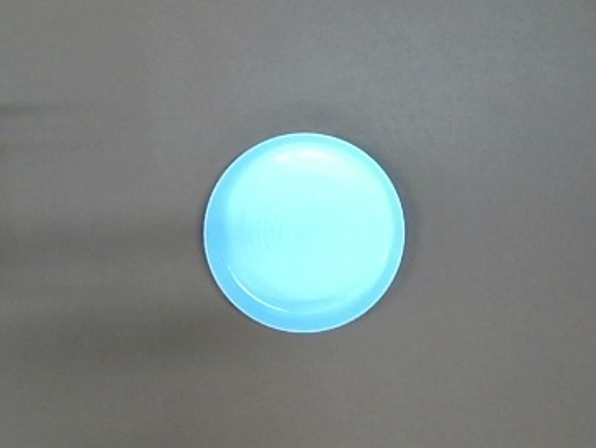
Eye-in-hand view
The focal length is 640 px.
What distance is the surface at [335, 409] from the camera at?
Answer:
About 623 millimeters from the camera.
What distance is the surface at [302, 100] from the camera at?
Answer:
About 588 millimeters from the camera.
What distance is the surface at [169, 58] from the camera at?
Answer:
About 582 millimeters from the camera.
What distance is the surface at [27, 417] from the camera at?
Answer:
About 621 millimeters from the camera.
